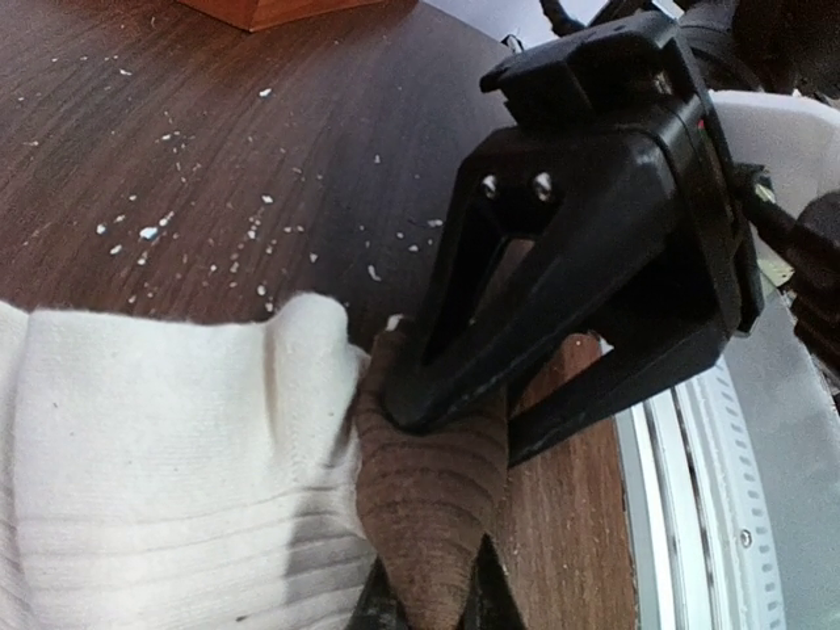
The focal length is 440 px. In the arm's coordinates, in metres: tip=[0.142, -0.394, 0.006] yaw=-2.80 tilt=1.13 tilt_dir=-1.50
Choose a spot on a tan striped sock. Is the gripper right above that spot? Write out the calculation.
Tan striped sock: pixel (429, 491)
Where the gripper would land: (436, 553)
Gap right in the image: about -0.012 m
Gap up in the image: about 0.010 m
Image right, in the arm's axes = (cos(yaw), sin(yaw)) = (cos(-2.80), sin(-2.80)) = (-0.942, -0.335)
Image up, in the arm's axes = (-sin(yaw), cos(yaw)) = (0.335, -0.942)
Move = gap right * image right + gap up * image up = -0.012 * (-0.942, -0.335) + 0.010 * (0.335, -0.942) = (0.015, -0.005) m
New position = tip + move = (0.142, -0.394) + (0.015, -0.005) = (0.157, -0.399) m
Distance to move = sqrt(0.015^2 + (-0.005)^2) = 0.016 m
Lined up (within 0.02 m)? 0.016 < 0.02, so yes
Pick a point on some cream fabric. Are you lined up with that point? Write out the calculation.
Cream fabric: pixel (179, 458)
Where the gripper would land: (436, 553)
Gap right in the image: about -0.060 m
Gap up in the image: about 0.012 m
Image right, in the arm's axes = (cos(yaw), sin(yaw)) = (cos(-2.80), sin(-2.80)) = (-0.942, -0.335)
Image up, in the arm's axes = (-sin(yaw), cos(yaw)) = (0.335, -0.942)
Move = gap right * image right + gap up * image up = -0.060 * (-0.942, -0.335) + 0.012 * (0.335, -0.942) = (0.061, 0.009) m
New position = tip + move = (0.142, -0.394) + (0.061, 0.009) = (0.203, -0.385) m
Distance to move = sqrt(0.061^2 + 0.009^2) = 0.062 m
Lined up (within 0.02 m)? 0.062 >= 0.02, so no
